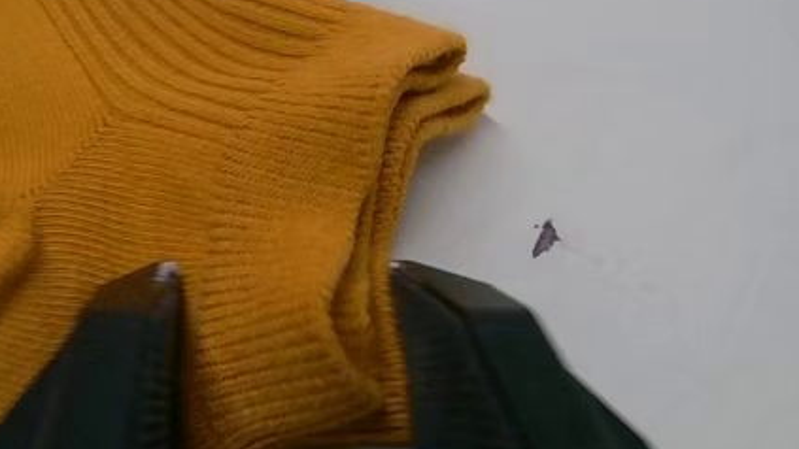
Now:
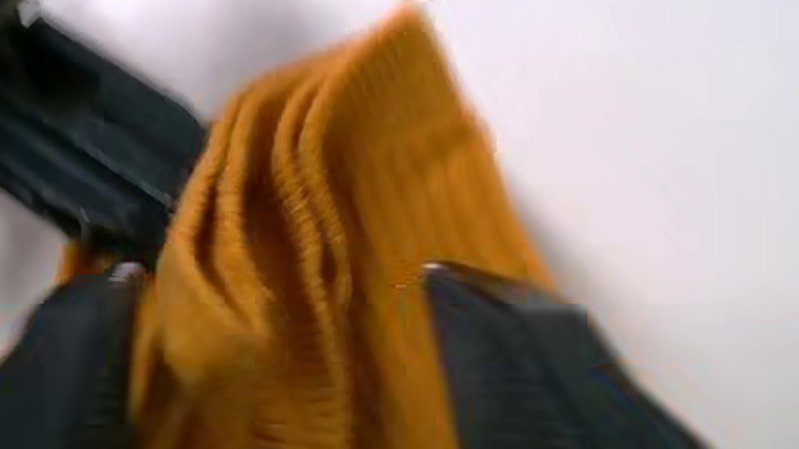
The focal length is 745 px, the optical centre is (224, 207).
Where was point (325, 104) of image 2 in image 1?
moved
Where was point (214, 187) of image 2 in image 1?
moved
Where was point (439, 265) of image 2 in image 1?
on the gripper
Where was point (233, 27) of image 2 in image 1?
out of view
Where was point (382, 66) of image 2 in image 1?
moved
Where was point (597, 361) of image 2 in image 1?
on the gripper
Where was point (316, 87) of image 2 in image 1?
moved
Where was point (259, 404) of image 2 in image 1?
moved
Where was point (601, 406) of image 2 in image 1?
on the gripper
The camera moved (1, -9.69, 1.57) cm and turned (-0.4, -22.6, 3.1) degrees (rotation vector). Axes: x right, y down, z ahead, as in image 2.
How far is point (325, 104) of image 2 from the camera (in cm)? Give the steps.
In image 1: it moved, so can't triangulate
Depth by eye ≈ 11.0 cm
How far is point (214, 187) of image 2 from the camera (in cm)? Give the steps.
In image 1: it moved, so can't triangulate
Depth by eye ≈ 10.8 cm
